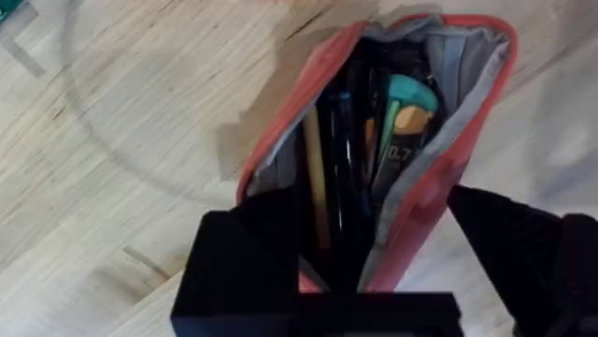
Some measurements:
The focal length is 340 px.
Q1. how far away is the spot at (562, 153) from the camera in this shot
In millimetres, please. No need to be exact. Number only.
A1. 288

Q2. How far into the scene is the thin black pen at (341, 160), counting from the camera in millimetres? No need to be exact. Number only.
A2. 222

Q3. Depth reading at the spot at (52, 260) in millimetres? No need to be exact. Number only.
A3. 270

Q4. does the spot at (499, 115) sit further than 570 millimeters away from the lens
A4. No.

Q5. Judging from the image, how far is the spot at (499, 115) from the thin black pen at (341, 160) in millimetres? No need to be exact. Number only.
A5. 143

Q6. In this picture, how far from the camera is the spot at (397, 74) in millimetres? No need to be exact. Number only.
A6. 219

